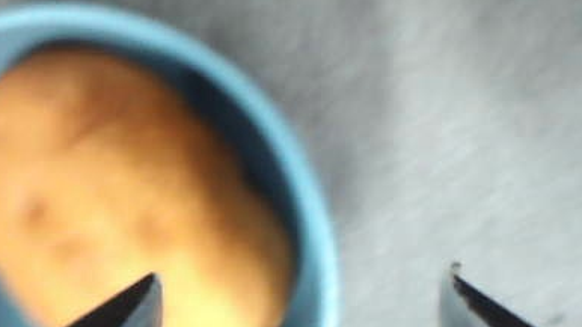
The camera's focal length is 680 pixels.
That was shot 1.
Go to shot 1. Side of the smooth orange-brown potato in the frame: left.
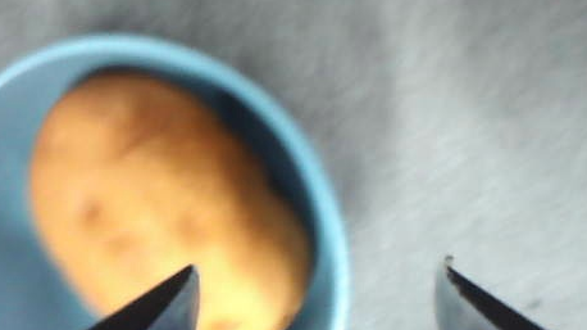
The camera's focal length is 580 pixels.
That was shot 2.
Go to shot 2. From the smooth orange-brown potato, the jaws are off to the right as seen in the photo.
